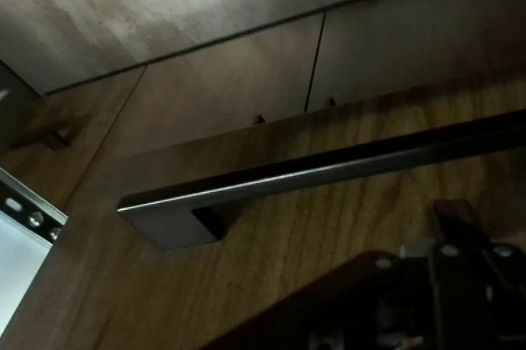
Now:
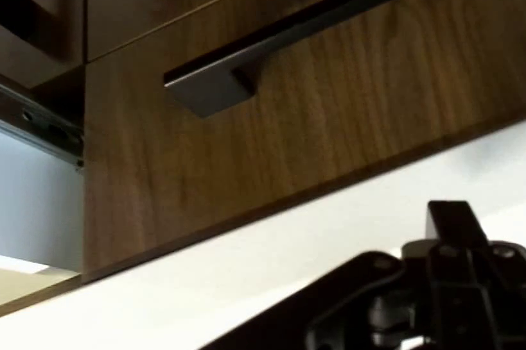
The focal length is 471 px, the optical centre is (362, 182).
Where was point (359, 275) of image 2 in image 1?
on the gripper
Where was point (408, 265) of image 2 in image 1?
on the gripper
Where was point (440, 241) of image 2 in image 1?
on the gripper
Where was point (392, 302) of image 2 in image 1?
on the gripper
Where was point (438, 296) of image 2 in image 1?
on the gripper
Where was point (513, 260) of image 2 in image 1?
on the gripper
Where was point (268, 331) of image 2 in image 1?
on the gripper
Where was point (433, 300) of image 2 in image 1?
on the gripper
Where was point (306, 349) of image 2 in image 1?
on the gripper
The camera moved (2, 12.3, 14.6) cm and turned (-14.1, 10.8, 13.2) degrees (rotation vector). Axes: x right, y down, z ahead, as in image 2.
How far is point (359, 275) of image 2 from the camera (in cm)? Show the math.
Match in image 1: it moves with the camera, so can't triangulate
Estimated depth ≈ 11.4 cm
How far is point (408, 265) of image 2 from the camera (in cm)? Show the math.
Match in image 1: it moves with the camera, so can't triangulate
Estimated depth ≈ 12.8 cm
